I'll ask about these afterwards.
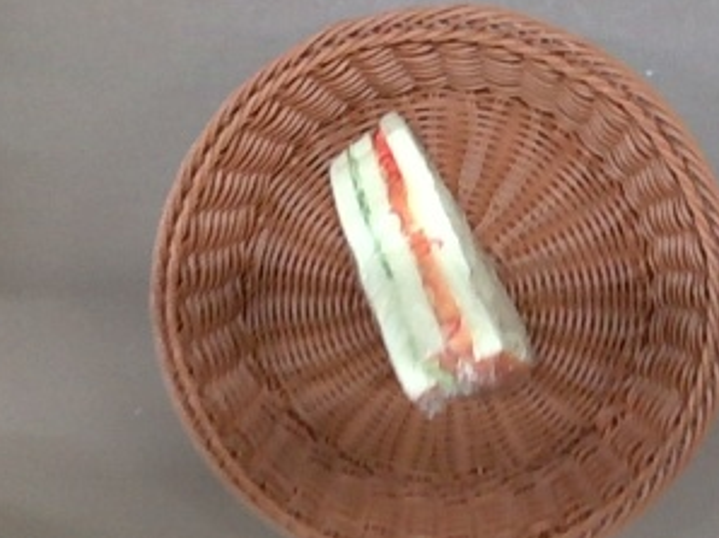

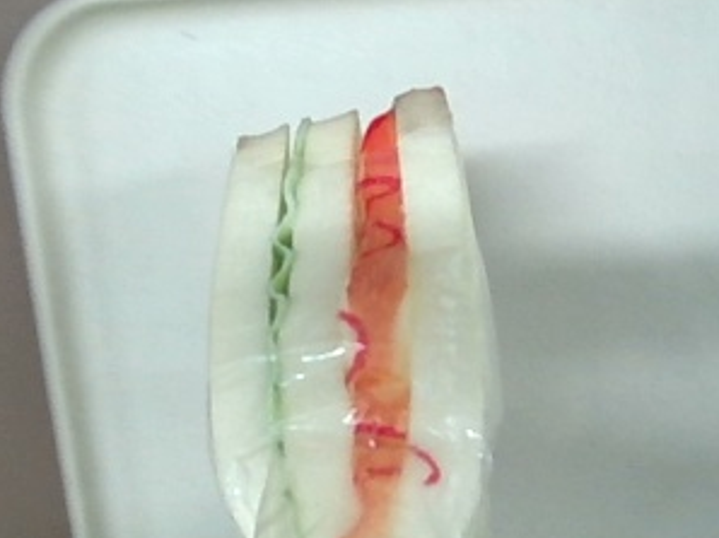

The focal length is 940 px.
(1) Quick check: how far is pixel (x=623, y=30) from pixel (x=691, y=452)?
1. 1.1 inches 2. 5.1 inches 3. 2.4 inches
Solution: 2
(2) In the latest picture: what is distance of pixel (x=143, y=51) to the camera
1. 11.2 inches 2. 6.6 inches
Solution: 1
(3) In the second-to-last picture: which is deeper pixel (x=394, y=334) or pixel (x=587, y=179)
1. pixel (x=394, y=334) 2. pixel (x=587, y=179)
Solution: 2
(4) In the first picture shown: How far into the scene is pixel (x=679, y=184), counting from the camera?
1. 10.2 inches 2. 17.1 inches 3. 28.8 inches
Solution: 2
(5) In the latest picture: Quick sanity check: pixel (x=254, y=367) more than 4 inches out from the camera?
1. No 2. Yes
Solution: 2
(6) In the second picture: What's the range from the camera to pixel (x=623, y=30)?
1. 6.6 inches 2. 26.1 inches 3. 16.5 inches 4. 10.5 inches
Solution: 4
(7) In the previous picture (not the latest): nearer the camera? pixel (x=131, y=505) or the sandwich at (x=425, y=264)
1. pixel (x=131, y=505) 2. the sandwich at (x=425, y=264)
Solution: 2
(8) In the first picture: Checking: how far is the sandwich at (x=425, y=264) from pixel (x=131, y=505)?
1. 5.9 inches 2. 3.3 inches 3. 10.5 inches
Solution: 3
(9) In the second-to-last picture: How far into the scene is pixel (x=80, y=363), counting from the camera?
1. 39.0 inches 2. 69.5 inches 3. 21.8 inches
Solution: 3
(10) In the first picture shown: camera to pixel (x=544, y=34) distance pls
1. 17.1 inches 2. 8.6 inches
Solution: 1
